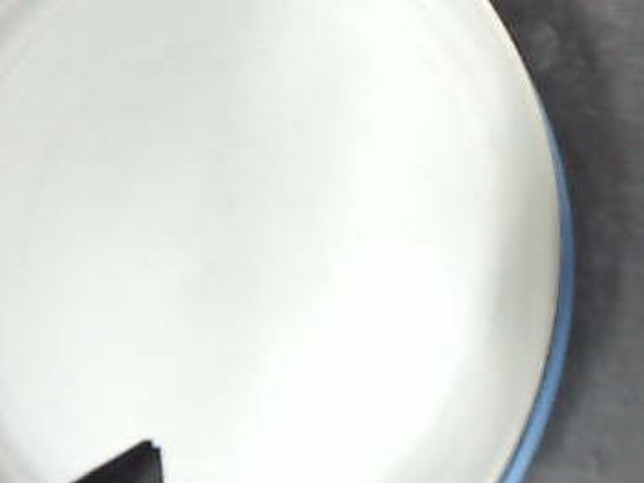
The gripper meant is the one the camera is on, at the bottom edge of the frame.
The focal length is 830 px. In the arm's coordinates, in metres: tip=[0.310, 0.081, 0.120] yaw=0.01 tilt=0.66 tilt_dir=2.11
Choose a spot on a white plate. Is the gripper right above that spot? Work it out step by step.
White plate: at (197, 179)
Where the gripper would land: (531, 452)
Offset right in the image ≈ -0.098 m
Offset up in the image ≈ 0.075 m
Image right, in the arm's axes = (cos(yaw), sin(yaw)) = (cos(0.01), sin(0.01)) = (1.000, 0.010)
Image up, in the arm's axes = (-sin(yaw), cos(yaw)) = (-0.010, 1.000)
Move = offset right * image right + offset up * image up = -0.098 * (1.000, 0.010) + 0.075 * (-0.010, 1.000) = (-0.099, 0.074) m
Goal = tip + move = (0.310, 0.081) + (-0.099, 0.074) = (0.211, 0.155) m
Length of the move = sqrt((-0.099)^2 + 0.074^2) = 0.124 m
Lined up (within 0.02 m)? 0.124 >= 0.02, so no
